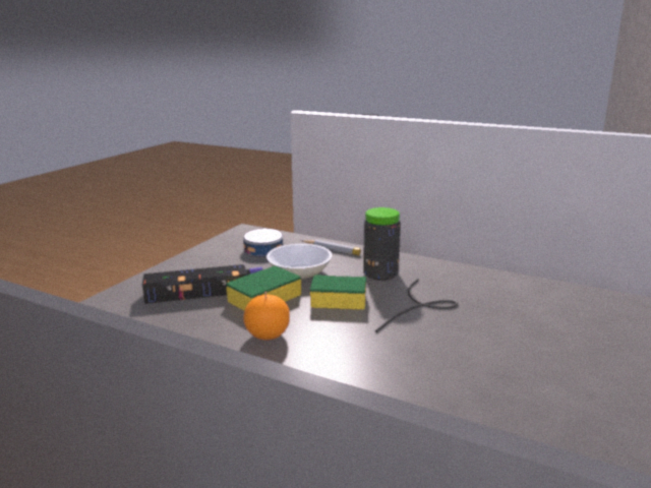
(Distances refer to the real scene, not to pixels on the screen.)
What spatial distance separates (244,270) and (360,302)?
0.223 metres

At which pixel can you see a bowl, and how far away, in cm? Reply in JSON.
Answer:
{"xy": [300, 258], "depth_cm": 117.6}

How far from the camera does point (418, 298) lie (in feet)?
3.384

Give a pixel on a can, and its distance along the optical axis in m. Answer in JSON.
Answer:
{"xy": [261, 242], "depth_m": 1.205}

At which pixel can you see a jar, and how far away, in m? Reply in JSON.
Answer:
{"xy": [381, 243], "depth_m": 1.070}

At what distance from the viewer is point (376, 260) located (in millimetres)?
1085

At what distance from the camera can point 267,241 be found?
3.960ft

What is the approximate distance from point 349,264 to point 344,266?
15mm

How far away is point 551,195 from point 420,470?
104.5 centimetres

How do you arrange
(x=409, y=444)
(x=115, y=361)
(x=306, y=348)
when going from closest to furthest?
(x=409, y=444) < (x=115, y=361) < (x=306, y=348)

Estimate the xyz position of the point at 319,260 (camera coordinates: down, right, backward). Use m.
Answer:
(0.034, -0.011, -1.157)

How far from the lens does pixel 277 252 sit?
115.9 cm

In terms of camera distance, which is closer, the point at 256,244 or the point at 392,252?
the point at 392,252

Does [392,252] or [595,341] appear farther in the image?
[392,252]

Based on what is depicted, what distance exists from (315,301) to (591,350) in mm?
434

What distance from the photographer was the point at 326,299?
0.990 m

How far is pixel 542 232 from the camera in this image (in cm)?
134.3

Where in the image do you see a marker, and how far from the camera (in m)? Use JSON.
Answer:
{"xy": [335, 247], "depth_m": 1.237}

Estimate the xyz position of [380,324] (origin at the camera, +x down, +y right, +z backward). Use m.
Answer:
(0.131, 0.090, -0.942)

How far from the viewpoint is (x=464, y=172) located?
138.6 cm

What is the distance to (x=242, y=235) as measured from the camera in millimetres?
1346
